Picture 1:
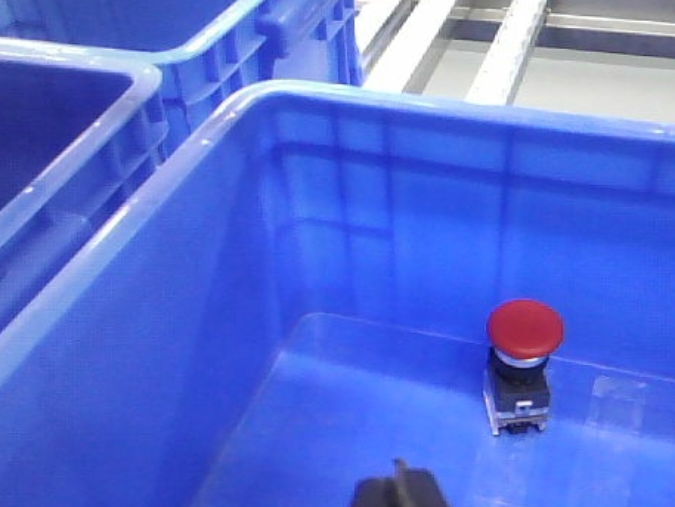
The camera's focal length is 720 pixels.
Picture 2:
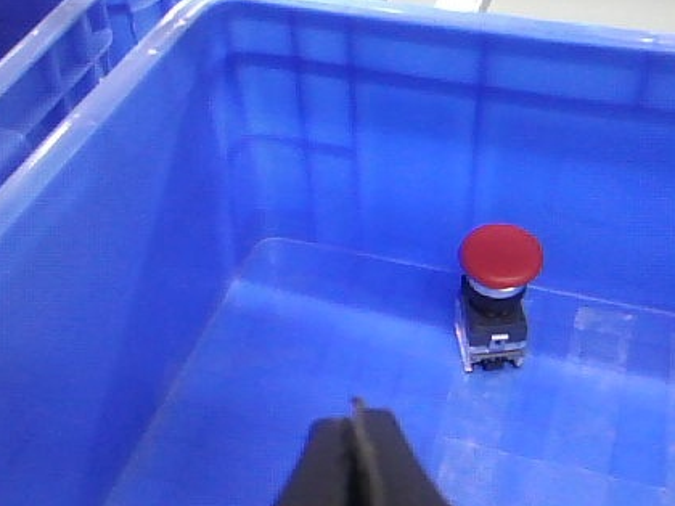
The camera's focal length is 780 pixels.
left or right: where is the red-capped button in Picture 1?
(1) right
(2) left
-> (1)
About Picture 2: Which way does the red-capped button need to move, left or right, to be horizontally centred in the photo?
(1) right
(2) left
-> (2)
